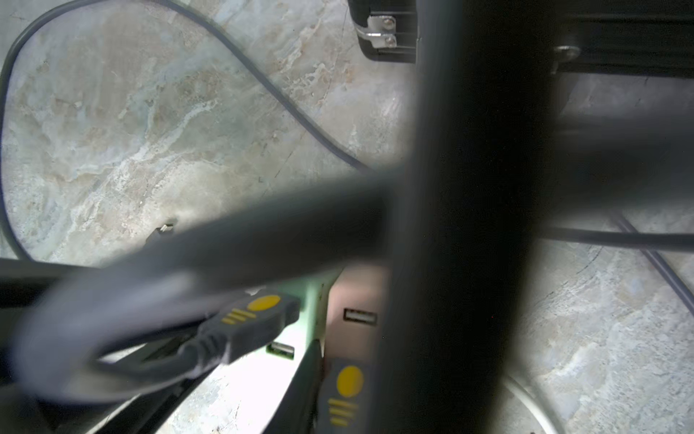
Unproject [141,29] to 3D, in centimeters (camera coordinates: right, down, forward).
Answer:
(-18.7, -15.1, 21.4)

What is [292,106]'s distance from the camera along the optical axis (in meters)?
0.181

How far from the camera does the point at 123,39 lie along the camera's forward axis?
0.218 metres

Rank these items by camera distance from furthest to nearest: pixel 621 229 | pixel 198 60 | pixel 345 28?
pixel 198 60 > pixel 345 28 > pixel 621 229

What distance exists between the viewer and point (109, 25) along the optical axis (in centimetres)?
22.2

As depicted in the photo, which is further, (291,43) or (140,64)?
(140,64)

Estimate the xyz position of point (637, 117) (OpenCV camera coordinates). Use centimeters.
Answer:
(16.1, -5.1, 13.7)

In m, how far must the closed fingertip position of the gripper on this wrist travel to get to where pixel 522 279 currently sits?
0.118

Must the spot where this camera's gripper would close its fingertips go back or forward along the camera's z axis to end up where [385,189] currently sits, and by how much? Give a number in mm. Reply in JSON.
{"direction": "back", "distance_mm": 48}

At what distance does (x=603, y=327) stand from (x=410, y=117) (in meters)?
0.164

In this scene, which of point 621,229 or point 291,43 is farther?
point 291,43

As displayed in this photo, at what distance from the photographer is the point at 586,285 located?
0.143m

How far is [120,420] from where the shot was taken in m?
0.077

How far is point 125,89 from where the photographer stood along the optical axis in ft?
0.711

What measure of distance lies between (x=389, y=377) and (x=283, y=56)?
0.204m

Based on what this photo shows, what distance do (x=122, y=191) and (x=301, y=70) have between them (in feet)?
0.617

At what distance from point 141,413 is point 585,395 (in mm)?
217

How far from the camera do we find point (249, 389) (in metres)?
0.186

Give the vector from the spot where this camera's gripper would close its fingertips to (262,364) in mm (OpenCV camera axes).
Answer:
(-69, 55, 89)

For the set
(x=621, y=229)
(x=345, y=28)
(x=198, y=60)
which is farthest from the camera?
(x=198, y=60)

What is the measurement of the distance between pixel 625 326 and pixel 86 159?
425 mm

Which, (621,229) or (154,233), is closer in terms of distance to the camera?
(621,229)

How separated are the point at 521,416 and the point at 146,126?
343 mm

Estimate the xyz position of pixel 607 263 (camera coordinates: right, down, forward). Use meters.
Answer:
(0.148, 0.027, 0.142)

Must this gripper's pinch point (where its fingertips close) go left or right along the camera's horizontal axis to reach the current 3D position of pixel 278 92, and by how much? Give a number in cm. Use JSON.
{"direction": "left", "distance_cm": 5.7}

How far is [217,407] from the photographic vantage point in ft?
0.628

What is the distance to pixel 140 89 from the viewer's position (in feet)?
0.699
